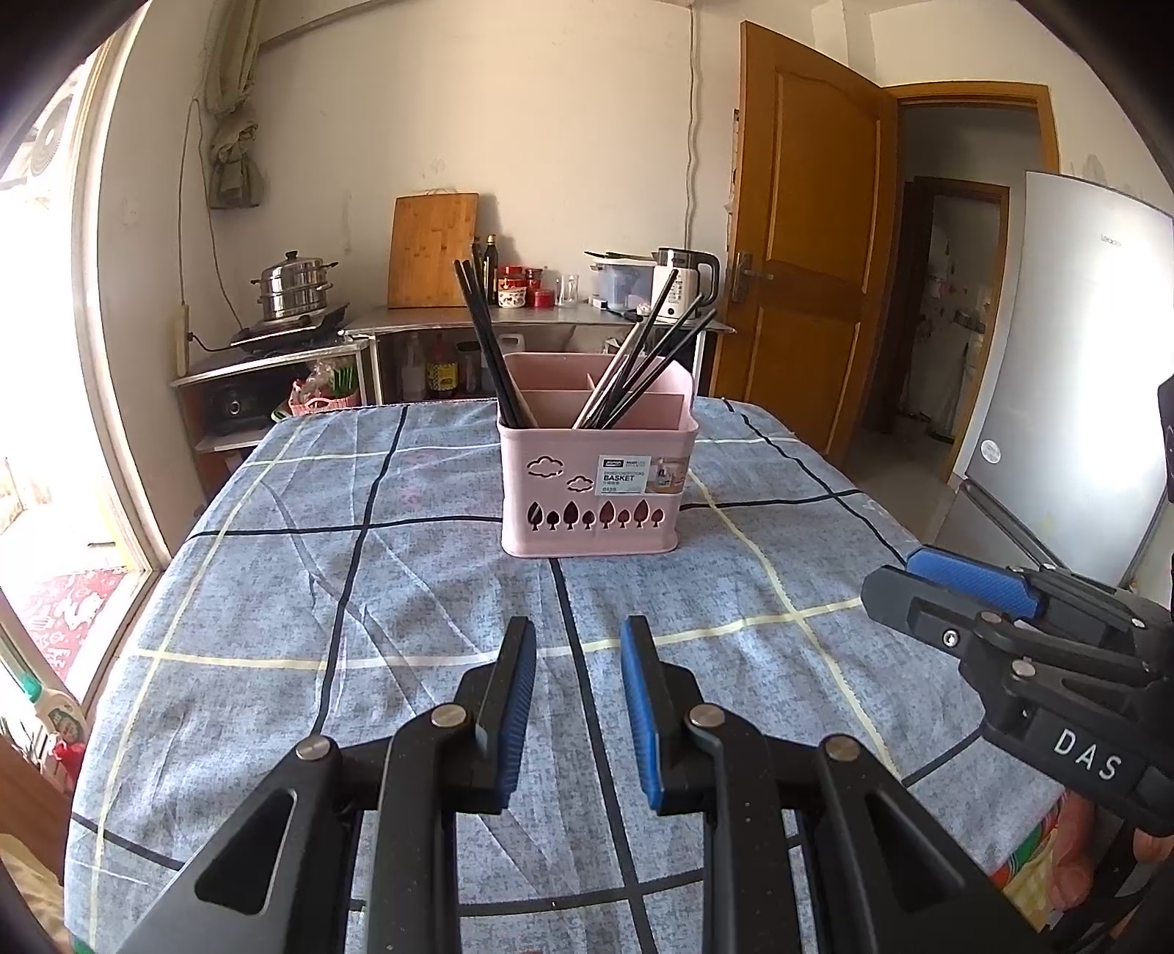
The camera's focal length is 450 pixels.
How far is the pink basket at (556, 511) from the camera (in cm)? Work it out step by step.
True size ≈ 14.0 cm
Edge pixels: (502, 454), (690, 454)
Size in the image = 690 - 502 = 188 px
Distance = focal length × true size / size in the image = 450 × 14.0 / 188 = 33.5 cm
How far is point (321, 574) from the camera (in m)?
0.32
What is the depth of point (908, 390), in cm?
272.0
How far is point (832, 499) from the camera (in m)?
0.46
